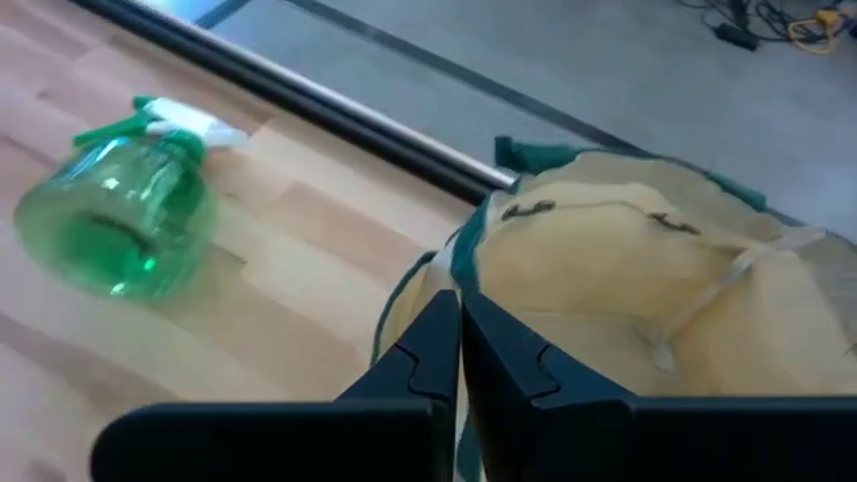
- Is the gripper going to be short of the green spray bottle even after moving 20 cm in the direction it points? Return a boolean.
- False
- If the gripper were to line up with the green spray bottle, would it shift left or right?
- Relative to the gripper, the green spray bottle is on the left.
